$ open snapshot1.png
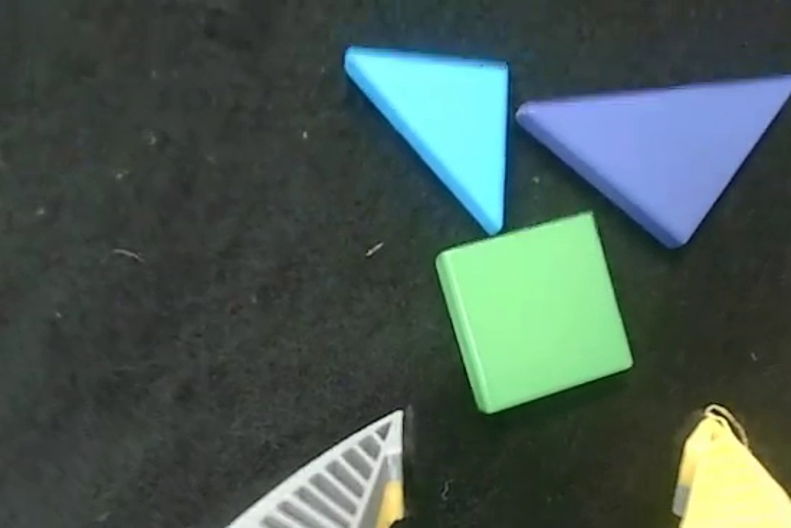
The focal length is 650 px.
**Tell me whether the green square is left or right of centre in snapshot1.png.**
right

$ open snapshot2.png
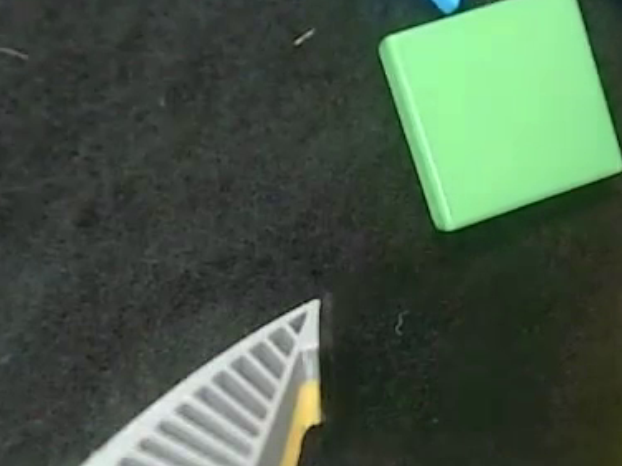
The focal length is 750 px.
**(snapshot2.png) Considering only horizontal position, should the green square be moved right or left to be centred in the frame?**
left

